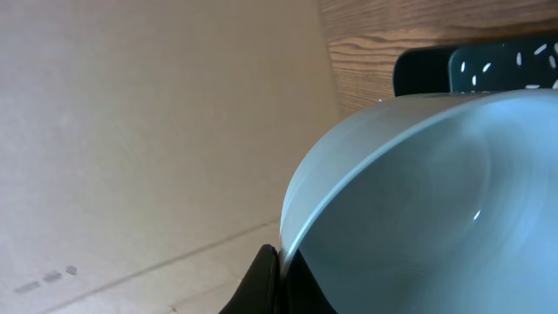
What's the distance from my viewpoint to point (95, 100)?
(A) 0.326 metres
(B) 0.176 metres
(A)
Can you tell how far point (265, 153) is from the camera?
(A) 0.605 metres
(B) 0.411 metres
(B)
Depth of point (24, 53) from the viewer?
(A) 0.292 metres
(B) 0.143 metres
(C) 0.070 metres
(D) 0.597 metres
(A)
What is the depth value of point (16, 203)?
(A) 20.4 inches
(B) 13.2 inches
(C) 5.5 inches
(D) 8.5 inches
(B)
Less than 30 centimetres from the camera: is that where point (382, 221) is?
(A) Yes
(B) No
(A)
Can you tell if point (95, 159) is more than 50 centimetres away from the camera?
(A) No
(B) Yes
(A)
